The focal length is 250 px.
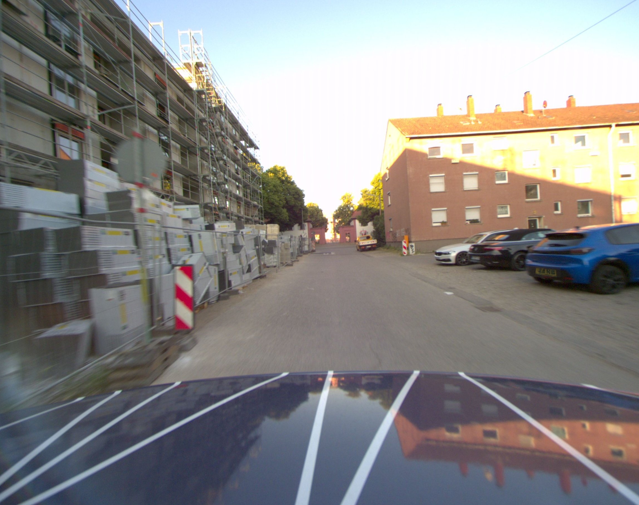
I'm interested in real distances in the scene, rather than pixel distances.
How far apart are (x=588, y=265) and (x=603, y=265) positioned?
0.85 ft

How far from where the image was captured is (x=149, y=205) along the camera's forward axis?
5867mm

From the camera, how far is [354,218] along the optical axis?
66208 millimetres

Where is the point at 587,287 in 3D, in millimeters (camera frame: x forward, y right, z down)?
(5030, 5567, 730)

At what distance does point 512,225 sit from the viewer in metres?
19.7

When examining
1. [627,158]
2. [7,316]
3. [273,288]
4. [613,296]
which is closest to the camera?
[7,316]

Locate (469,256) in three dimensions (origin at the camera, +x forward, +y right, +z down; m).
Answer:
(9.70, 5.93, 0.14)

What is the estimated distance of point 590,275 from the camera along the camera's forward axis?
4985 mm

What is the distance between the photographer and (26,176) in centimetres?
880

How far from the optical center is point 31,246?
4.14 m

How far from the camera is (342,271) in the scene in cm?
1321

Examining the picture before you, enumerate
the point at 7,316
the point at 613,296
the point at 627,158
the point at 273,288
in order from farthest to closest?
the point at 627,158 → the point at 273,288 → the point at 613,296 → the point at 7,316

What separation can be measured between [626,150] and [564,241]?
80.6 ft

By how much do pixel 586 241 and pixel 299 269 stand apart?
12.3 m

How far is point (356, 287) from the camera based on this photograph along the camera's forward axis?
886 centimetres

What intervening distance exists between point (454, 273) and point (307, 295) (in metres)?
6.24

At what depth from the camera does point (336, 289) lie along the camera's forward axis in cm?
867

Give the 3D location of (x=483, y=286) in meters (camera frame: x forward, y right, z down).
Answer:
(7.47, 4.98, 1.01)

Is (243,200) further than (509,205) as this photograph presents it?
Yes

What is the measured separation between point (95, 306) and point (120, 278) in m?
1.00

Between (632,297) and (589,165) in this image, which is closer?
(632,297)

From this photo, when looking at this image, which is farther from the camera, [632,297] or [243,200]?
[243,200]

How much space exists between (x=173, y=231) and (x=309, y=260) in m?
14.6
